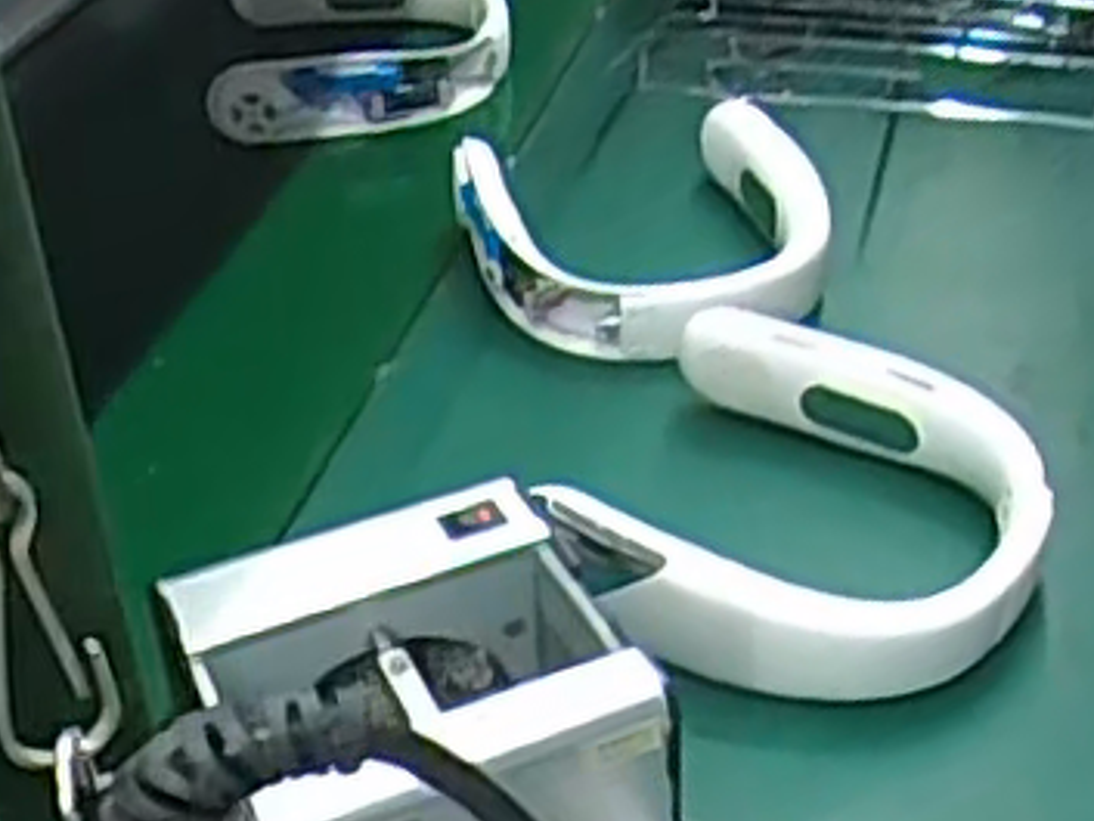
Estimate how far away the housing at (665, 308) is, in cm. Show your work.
Endpoints: (456, 220), (830, 220)
Real span ≈ 20.3 cm
Span in pixels = 830 - 456 = 374 px
Focal length ≈ 1760 px
Distance = focal length × real span / span in pixels = 1760 × 20.3 / 374 = 95.5 cm
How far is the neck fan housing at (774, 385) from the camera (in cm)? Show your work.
Endpoints: (529, 489), (1053, 489)
Real span ≈ 22.8 cm
Span in pixels = 1053 - 529 = 524 px
Distance = focal length × real span / span in pixels = 1760 × 22.8 / 524 = 76.6 cm
